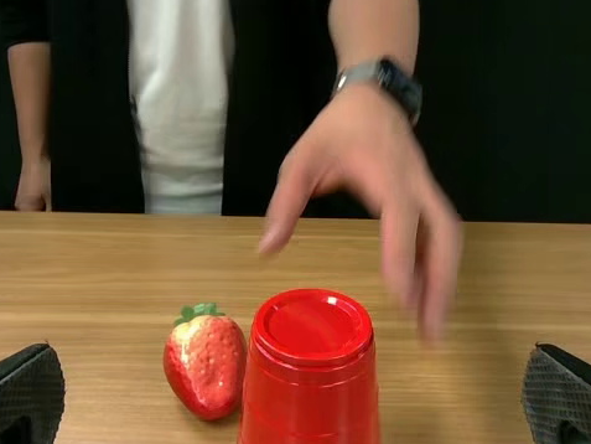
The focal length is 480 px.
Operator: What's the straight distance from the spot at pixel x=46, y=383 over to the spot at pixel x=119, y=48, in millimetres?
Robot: 598 mm.
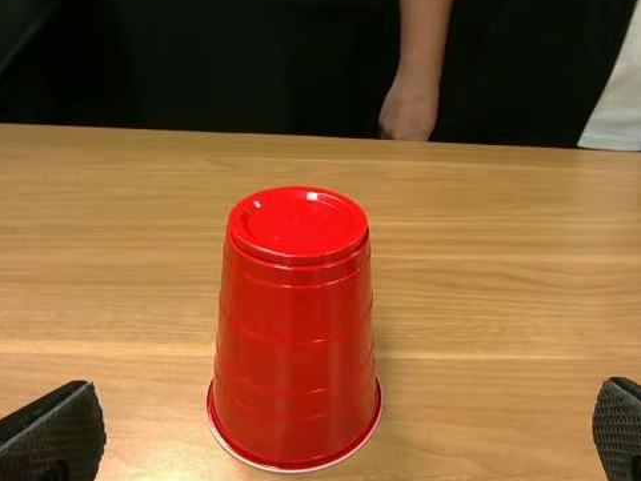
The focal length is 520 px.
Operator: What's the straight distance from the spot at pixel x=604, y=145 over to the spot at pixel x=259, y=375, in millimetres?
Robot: 613 mm.
